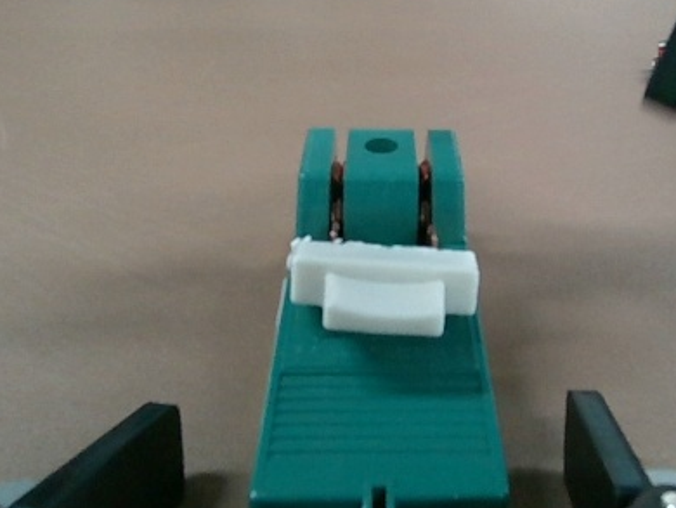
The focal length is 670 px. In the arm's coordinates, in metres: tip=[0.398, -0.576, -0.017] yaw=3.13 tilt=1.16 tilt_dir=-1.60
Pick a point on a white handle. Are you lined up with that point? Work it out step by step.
White handle: at (383, 285)
Spot straight below the gripper: (372, 429)
Gap right in the image ≈ 0.002 m
Gap up in the image ≈ -0.009 m, after correcting for the viewing angle (in raw pixels, the point is above the landing spot)
Image right, in the arm's axes = (cos(yaw), sin(yaw)) = (cos(3.13), sin(3.13)) = (-1.000, 0.012)
Image up, in the arm's axes = (-sin(yaw), cos(yaw)) = (-0.012, -1.000)
Move = gap right × image right + gap up × image up = 0.002 × (-1.000, 0.012) + (-0.009) × (-0.012, -1.000) = (-0.002, 0.009) m
Target = tip + move = (0.398, -0.576) + (-0.002, 0.009) = (0.396, -0.567) m
Length of the move = √((-0.002)² + 0.009²) = 0.009 m
Lined up (within 0.02 m)? 0.009 < 0.02, so yes
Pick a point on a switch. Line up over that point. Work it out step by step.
Switch: at (380, 403)
Spot straight below the gripper: (372, 429)
Gap right in the image ≈ 0.002 m
Gap up in the image ≈ -0.026 m, after correcting for the viewing angle (in raw pixels, the point is above the landing spot)
Image right, in the arm's axes = (cos(yaw), sin(yaw)) = (cos(3.13), sin(3.13)) = (-1.000, 0.012)
Image up, in the arm's axes = (-sin(yaw), cos(yaw)) = (-0.012, -1.000)
Move = gap right × image right + gap up × image up = 0.002 × (-1.000, 0.012) + (-0.026) × (-0.012, -1.000) = (-0.002, 0.026) m
Target = tip + move = (0.398, -0.576) + (-0.002, 0.026) = (0.396, -0.550) m
Length of the move = √((-0.002)² + 0.026²) = 0.026 m
Lined up before moving (within 0.02 m)? 0.026 ≥ 0.02, so no
